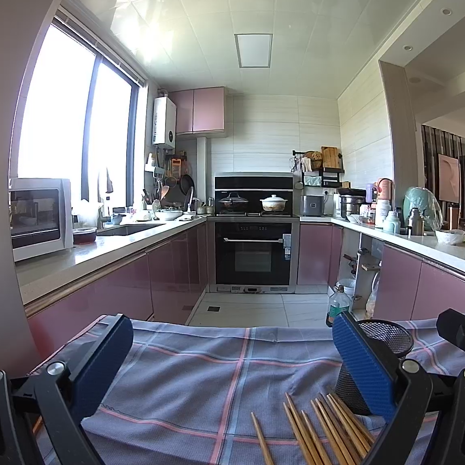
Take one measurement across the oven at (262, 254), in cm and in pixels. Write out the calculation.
Real size ≈ 87.7 cm
Edges: (210, 254), (297, 255)
Size in the image = √((297 − 210)² + (255 − 254)²) = 87 px
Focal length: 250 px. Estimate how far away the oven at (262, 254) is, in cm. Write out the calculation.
Distance = focal length × real size / size in the image = 250 × 87.7 / 87 = 252.0 cm
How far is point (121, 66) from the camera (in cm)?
159.2
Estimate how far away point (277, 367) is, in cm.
34.0
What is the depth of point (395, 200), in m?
1.600
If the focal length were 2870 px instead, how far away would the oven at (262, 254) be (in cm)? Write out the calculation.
Distance = focal length × real size / size in the image = 2870 × 87.7 / 87 = 2893.1 cm
